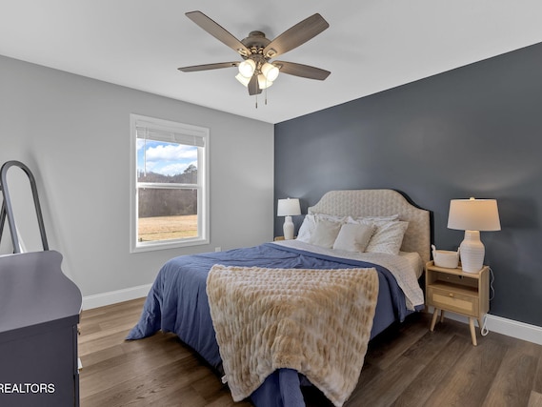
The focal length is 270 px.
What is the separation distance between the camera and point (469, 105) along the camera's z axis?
8.93 ft

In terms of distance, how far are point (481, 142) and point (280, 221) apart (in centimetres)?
306

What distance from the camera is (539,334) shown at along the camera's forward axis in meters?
2.32

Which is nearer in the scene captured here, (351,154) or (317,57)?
(317,57)

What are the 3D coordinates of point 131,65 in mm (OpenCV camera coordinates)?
(-1422, -1413, 2758)

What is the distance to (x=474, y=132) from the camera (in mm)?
2684

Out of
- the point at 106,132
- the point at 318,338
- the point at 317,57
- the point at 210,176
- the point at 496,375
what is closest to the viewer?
the point at 318,338

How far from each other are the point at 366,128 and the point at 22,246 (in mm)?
4082

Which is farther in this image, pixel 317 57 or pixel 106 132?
pixel 106 132

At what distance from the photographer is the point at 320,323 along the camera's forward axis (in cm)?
155

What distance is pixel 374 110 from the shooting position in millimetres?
3476

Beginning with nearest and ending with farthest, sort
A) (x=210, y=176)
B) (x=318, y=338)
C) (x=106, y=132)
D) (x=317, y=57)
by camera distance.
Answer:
1. (x=318, y=338)
2. (x=317, y=57)
3. (x=106, y=132)
4. (x=210, y=176)

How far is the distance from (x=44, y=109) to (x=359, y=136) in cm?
366

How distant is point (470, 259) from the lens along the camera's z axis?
93.8 inches

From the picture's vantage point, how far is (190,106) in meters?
3.84

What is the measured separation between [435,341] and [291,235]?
2.24 meters

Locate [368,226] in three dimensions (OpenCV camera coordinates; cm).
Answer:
(108, 25, 296)

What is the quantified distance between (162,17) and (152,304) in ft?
7.81

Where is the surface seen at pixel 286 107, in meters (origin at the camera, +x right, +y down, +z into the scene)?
(0.23, -1.43, 3.98)

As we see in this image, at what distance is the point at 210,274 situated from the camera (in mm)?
2010

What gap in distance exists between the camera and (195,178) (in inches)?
159

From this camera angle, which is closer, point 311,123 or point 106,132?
point 106,132

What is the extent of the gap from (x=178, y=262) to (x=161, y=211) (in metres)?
1.56
